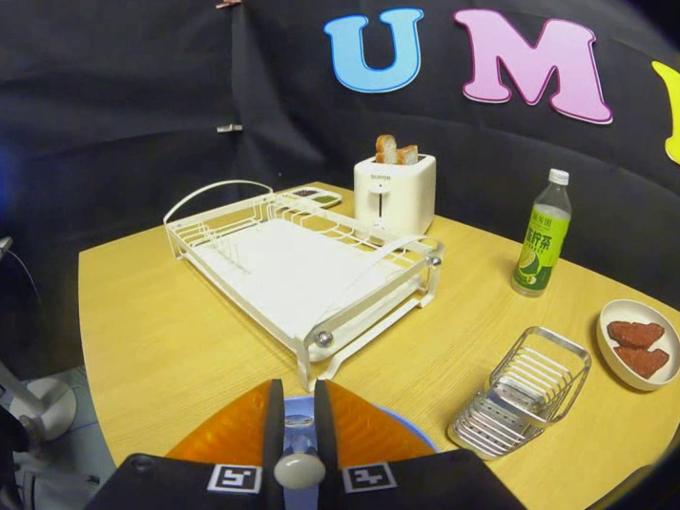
[INFO] camera range to the surface at (481, 280): 46.8cm
[INFO] d(the surface at (546, 153), the surface at (300, 173)): 81.4cm
[INFO] spatial distance the surface at (81, 78) to the surface at (337, 252): 101.8cm
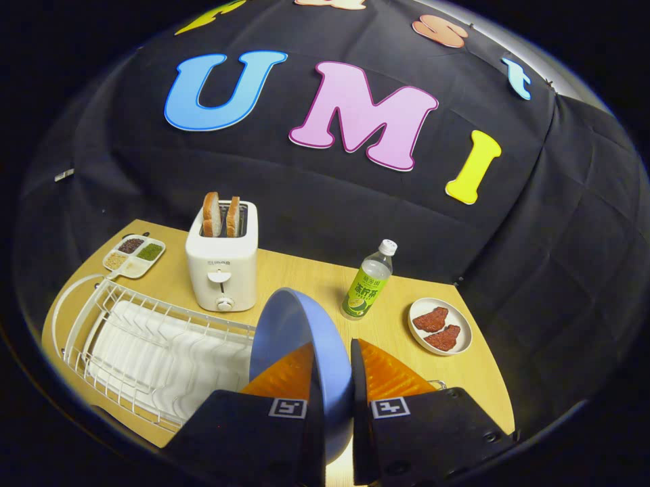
[INFO] camera range to the bench at (307, 277): 54.6cm
[INFO] d(the surface at (511, 281), the bench at (307, 277)): 83.0cm
[INFO] spatial distance the surface at (196, 185) to the surface at (355, 90): 50.4cm
